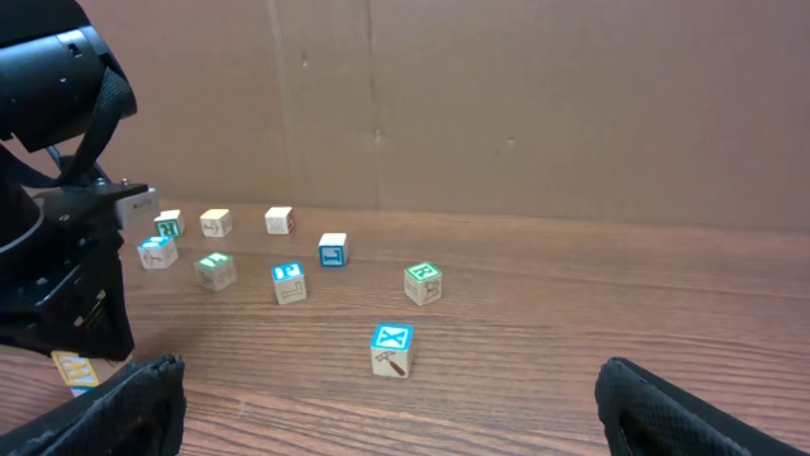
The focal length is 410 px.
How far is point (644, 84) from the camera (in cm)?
50.7
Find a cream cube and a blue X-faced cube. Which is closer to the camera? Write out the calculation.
Cream cube: pixel (392, 356), depth: about 32.3 cm
Blue X-faced cube: pixel (333, 246), depth: about 48.5 cm
Comparison: 32.3 < 48.5
Closer: cream cube
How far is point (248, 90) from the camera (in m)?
0.614
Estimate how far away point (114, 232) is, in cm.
26.1
